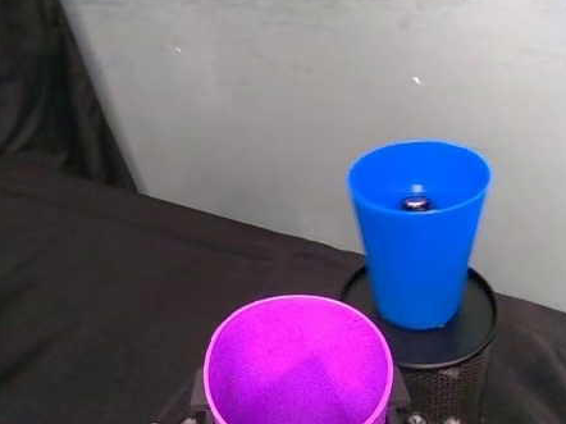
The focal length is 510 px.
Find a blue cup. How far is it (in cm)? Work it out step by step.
Pixel: (418, 192)
Edges: (385, 316), (428, 141)
Size in pixels = sqrt((428 - 385)^2 + (316 - 141)^2) = 180 px
Real size ≈ 9.6 cm
Distance = focal length * real size / size in pixels = 510 * 9.6 / 180 = 27.2 cm
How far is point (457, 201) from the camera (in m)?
0.271
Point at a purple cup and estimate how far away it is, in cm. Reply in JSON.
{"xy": [297, 373], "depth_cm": 15.7}
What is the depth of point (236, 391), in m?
0.151
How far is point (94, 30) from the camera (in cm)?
93.4
